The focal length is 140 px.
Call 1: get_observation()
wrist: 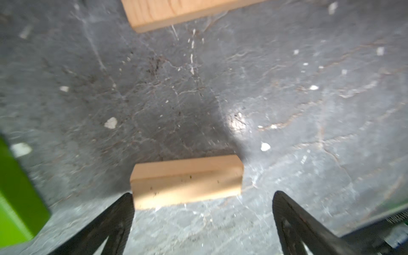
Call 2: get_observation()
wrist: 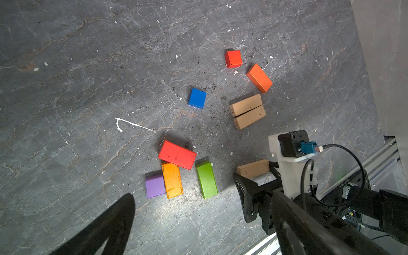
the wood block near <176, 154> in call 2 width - 1.2 inches
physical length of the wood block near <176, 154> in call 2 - 2.4 inches
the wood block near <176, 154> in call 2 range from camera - 9.7 inches
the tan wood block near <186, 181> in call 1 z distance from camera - 3.7 inches
